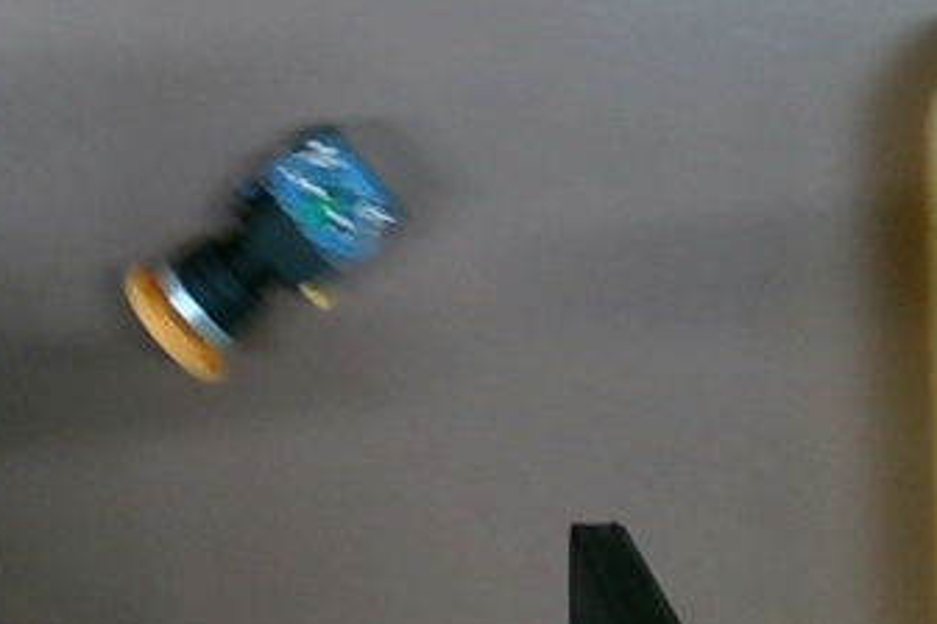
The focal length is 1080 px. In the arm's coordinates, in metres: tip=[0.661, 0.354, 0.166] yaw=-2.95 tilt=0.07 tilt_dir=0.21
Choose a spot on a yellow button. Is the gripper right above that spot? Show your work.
Yellow button: at (263, 240)
Going straight down, the gripper lands at: (321, 288)
Offset right in the picture ≈ -0.016 m
Offset up in the picture ≈ 0.018 m
Picture right, in the arm's axes = (cos(yaw), sin(yaw)) = (cos(-2.95), sin(-2.95)) = (-0.982, -0.190)
Picture up, in the arm's axes = (-sin(yaw), cos(yaw)) = (0.190, -0.982)
Move = offset right × picture right + offset up × picture up = -0.016 × (-0.982, -0.190) + 0.018 × (0.190, -0.982) = (0.019, -0.015) m
Goal = tip + move = (0.661, 0.354) + (0.019, -0.015) = (0.680, 0.339) m
Distance to move = √(0.019² + (-0.015)²) = 0.024 m
Lined up (within 0.02 m)? 0.024 ≥ 0.02, so no
